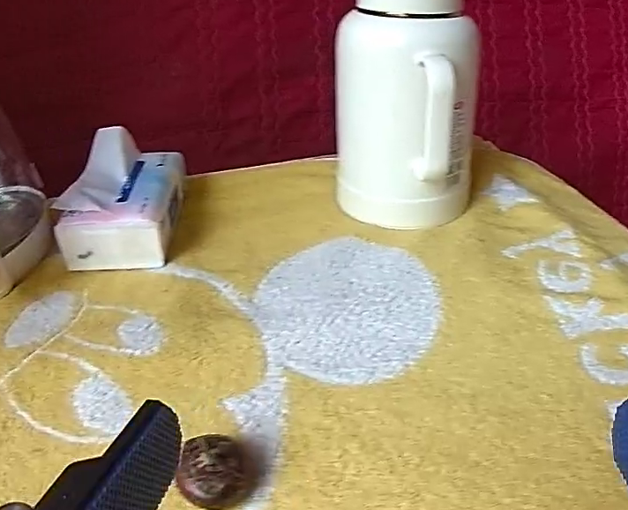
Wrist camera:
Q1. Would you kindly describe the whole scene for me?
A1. A yellow cloth with a white cartoon-like design is spread out in front of a dark red fabric backdrop. A cream flask with a handle and a pack of tissues stand towards the back, with part of a clear container at the left edge. Near the front, a small dark brownish-red round object sits beside a black gripper finger.

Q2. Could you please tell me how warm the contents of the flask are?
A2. Sorry, I can't tell from a photo.

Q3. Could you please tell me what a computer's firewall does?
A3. It filters network traffic.

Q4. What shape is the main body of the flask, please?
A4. The main body of the flask is roughly cylindrical.

Q5. Depth estimate for the tissue box at (120, 213), please.
A5. Around 423 millimeters.

